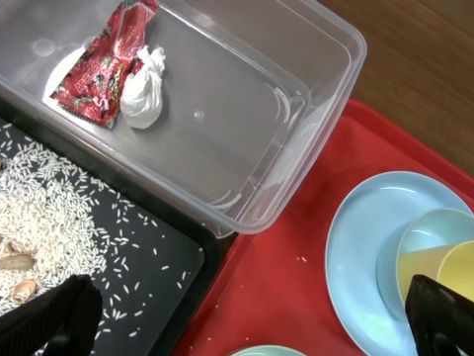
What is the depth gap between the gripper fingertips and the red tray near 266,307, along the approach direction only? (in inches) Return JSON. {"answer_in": 5.2}
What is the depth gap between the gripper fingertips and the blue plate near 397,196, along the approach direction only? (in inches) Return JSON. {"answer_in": 8.7}
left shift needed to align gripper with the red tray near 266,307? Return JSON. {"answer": false}
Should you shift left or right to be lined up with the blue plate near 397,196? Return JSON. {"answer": "right"}
